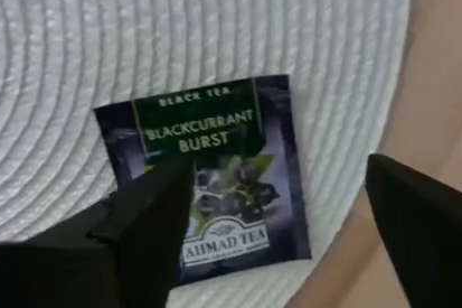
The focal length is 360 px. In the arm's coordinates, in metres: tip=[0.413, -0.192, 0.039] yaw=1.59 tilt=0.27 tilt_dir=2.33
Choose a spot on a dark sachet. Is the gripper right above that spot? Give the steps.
Dark sachet: at (220, 123)
Where the gripper would land: (269, 151)
Gap right in the picture ≈ -0.018 m
Gap up in the picture ≈ 0.011 m
Picture right, in the arm's axes = (cos(yaw), sin(yaw)) = (cos(1.59), sin(1.59)) = (-0.019, 1.000)
Picture up, in the arm's axes = (-sin(yaw), cos(yaw)) = (-1.000, -0.019)
Move = gap right × picture right + gap up × picture up = -0.018 × (-0.019, 1.000) + 0.011 × (-1.000, -0.019) = (-0.011, -0.018) m
Target = tip + move = (0.413, -0.192) + (-0.011, -0.018) = (0.402, -0.210) m
Distance to move = √((-0.011)² + (-0.018)²) = 0.021 m
Lined up (within 0.02 m)? 0.021 ≥ 0.02, so no
